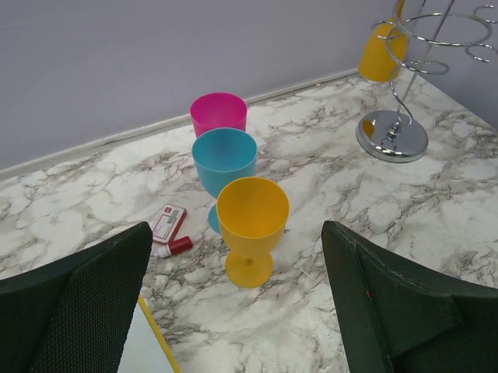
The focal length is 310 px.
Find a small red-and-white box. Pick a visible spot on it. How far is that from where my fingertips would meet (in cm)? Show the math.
Where the fingertips would meet: pixel (237, 228), depth ≈ 14.9 cm
Small red-and-white box: pixel (166, 225), depth ≈ 49.8 cm
Forward = object depth − fingertip depth = 49.8 − 14.9 = 34.9 cm
Right of the fingertips ≈ -13.2 cm
Down from the fingertips ≈ 3.9 cm
Straight-line distance = √(forward² + right² + down²) = √(34.9² + (-13.2)² + 3.9²) = 37.5 cm
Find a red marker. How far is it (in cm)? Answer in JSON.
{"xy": [177, 246], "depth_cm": 47.3}
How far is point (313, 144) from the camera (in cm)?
63.9
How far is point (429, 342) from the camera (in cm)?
6.3
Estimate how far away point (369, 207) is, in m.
0.542
